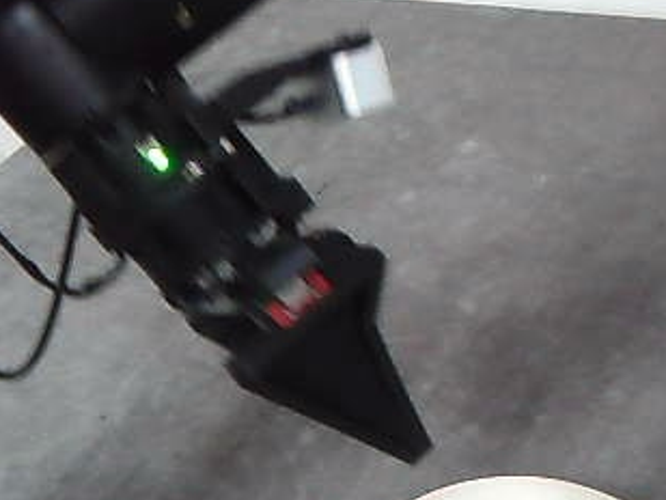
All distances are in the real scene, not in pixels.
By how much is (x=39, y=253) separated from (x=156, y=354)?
18.9cm

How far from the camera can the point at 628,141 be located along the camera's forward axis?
2.296ft

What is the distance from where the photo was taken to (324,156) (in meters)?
0.800

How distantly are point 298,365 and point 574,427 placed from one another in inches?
10.04

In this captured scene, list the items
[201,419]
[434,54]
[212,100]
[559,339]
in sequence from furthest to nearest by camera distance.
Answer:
[434,54]
[201,419]
[559,339]
[212,100]

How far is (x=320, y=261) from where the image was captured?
1.079 ft

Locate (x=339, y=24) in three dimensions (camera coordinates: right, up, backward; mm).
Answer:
(8, 213, -959)

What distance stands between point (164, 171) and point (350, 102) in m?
0.065

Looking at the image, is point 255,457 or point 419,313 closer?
point 255,457

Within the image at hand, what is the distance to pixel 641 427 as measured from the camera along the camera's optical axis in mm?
511

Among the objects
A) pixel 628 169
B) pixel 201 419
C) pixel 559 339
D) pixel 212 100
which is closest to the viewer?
pixel 212 100

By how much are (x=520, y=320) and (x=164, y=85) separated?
0.340m

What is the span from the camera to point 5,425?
669 mm

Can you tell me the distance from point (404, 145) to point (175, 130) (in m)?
0.478

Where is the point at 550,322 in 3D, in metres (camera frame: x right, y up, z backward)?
(0.134, -0.044, -0.590)

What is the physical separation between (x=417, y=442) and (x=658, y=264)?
0.312m

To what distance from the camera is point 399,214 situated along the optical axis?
715mm

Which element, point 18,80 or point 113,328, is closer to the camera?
point 18,80

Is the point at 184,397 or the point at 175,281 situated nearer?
the point at 175,281

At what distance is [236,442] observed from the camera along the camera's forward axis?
592mm

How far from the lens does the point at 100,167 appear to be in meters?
0.314

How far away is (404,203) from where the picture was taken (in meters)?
0.725

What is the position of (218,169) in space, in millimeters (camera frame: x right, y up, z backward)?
(-36, 25, -321)
